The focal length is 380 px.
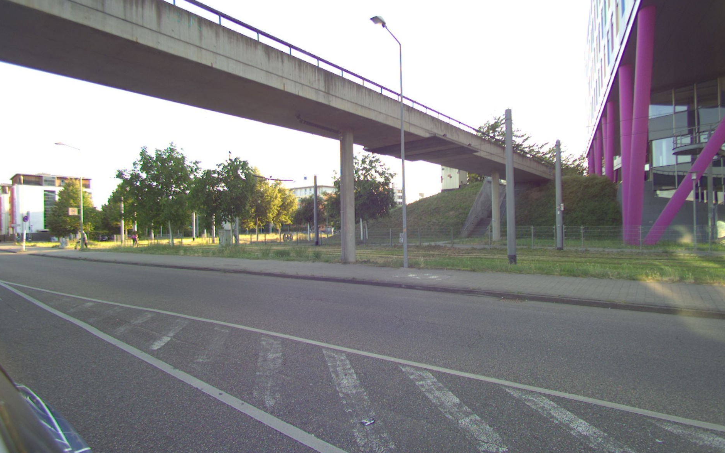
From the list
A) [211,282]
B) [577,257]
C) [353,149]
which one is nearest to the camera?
[211,282]

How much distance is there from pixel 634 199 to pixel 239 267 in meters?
22.8

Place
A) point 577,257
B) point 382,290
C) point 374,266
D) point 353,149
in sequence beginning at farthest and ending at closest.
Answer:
point 577,257
point 353,149
point 374,266
point 382,290

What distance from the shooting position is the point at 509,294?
9028mm

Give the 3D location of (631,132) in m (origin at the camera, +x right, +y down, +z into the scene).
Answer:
(17.86, -6.11, 25.82)

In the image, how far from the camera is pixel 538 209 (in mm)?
35631

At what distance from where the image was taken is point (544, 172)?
3690cm

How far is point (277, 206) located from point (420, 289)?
1811 inches

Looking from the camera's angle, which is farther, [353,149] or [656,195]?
[656,195]

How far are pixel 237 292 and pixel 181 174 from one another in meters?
20.2

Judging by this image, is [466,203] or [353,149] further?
[466,203]

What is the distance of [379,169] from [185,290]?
26.2m

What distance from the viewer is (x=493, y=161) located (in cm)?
2691

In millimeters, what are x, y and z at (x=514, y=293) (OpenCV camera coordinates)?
(3518, 1510, 8962)

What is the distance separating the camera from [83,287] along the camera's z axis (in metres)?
10.8

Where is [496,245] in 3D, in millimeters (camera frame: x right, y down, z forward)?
(9361, 1320, 27048)

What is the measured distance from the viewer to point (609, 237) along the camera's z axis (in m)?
29.6

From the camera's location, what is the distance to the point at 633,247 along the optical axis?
22.6 meters

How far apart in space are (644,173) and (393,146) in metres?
14.7

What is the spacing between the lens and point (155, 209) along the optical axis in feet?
89.2

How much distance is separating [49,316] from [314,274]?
24.3 feet

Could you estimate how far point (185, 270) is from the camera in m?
16.1

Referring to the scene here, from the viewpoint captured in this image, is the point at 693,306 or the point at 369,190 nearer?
the point at 693,306
